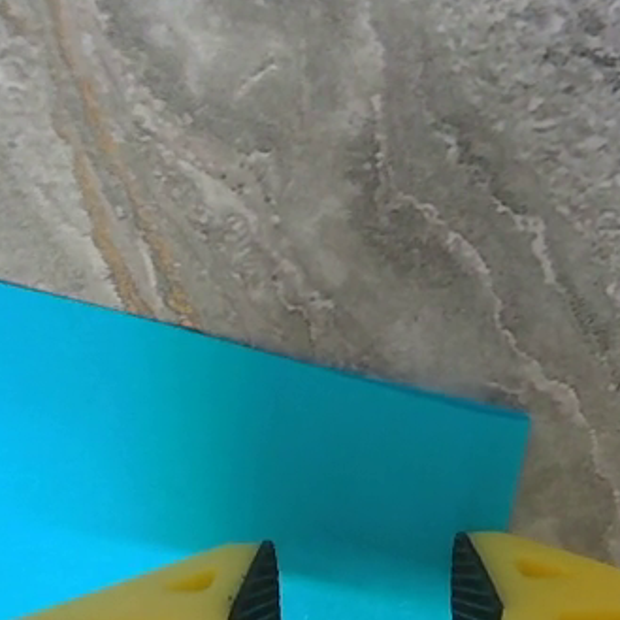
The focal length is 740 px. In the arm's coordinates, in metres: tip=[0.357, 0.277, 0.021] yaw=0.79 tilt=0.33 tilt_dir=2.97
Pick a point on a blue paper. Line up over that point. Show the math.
Blue paper: at (49, 447)
Where the gripper would land: (370, 555)
Offset right in the picture ≈ -0.045 m
Offset up in the picture ≈ 0.013 m
Picture right, in the arm's axes = (cos(yaw), sin(yaw)) = (cos(0.79), sin(0.79)) = (0.704, 0.710)
Picture up, in the arm's axes = (-sin(yaw), cos(yaw)) = (-0.710, 0.704)
Move = offset right · picture right + offset up · picture up = -0.045 · (0.704, 0.710) + 0.013 · (-0.710, 0.704) = (-0.041, -0.023) m
Goal = tip + move = (0.357, 0.277) + (-0.041, -0.023) = (0.316, 0.254) m
Distance to move = √((-0.041)² + (-0.023)²) = 0.047 m
Lined up before the move (within 0.02 m)? 0.047 ≥ 0.02, so no
